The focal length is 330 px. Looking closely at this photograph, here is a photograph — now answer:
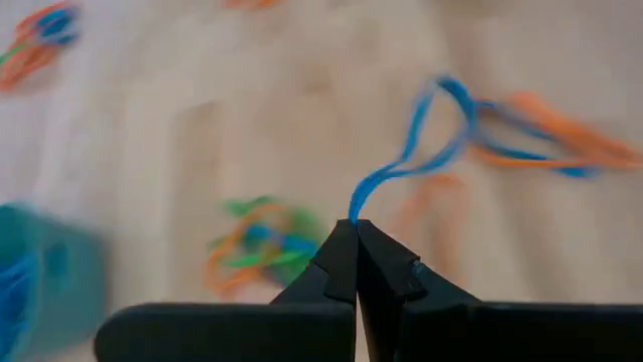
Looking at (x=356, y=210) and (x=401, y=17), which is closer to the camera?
(x=356, y=210)

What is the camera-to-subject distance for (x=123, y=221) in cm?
26.2

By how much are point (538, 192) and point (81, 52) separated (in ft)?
1.44

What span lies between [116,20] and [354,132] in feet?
0.99

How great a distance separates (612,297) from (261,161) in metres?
0.23

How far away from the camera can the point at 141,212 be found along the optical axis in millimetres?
261

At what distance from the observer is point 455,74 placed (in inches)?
9.27

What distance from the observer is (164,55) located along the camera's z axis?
1.022ft

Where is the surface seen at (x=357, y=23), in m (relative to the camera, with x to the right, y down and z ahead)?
(0.027, -0.134, 0.270)

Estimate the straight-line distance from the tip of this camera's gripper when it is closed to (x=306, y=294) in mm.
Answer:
51

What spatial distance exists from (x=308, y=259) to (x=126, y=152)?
194 mm

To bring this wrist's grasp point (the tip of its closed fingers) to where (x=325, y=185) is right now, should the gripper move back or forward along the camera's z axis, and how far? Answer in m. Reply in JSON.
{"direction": "forward", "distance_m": 0.122}

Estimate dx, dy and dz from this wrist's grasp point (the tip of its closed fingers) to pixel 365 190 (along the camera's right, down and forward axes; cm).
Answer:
(1.8, -1.5, 11.4)

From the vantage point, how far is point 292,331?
0.04m

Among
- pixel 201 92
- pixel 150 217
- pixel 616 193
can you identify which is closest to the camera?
pixel 616 193

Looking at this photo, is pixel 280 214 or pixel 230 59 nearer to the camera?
pixel 280 214

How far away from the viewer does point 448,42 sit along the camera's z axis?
0.24 metres

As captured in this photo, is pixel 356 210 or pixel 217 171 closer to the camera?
pixel 356 210

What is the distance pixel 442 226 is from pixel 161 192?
21.5 cm

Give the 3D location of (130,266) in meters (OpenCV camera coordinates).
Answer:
(-0.149, 0.063, 0.247)

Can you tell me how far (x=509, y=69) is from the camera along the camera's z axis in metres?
0.23

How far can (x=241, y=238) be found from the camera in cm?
23.4

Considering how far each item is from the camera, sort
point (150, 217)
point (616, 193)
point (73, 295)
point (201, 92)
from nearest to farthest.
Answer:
point (616, 193)
point (73, 295)
point (150, 217)
point (201, 92)

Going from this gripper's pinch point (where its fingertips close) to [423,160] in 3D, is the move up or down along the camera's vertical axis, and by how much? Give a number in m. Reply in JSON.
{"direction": "up", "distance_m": 0.035}

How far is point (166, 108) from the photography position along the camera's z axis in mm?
290

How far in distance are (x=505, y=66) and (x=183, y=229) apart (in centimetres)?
26.4

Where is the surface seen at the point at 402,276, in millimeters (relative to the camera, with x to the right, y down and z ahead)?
(16, 19, 68)
